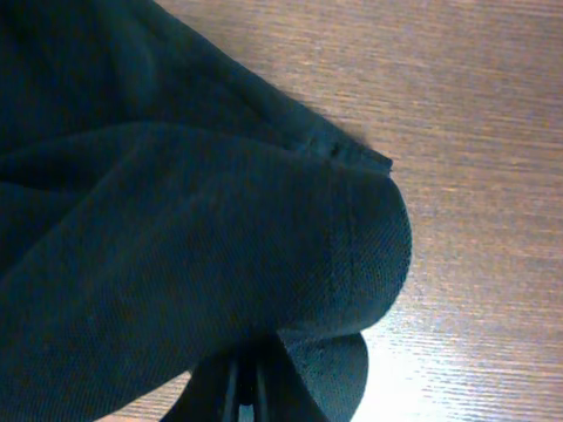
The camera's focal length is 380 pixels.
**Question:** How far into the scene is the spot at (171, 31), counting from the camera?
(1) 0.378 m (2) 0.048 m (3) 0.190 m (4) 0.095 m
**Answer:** 3

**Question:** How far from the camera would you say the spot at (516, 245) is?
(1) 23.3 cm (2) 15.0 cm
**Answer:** 1

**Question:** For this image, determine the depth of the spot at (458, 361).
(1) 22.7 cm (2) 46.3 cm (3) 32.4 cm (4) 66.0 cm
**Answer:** 1

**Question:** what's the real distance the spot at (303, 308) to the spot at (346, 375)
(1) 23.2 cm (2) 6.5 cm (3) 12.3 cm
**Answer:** 3

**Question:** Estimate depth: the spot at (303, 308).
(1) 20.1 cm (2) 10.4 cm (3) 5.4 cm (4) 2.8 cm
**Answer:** 2

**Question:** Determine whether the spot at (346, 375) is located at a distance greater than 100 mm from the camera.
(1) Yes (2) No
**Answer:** 1

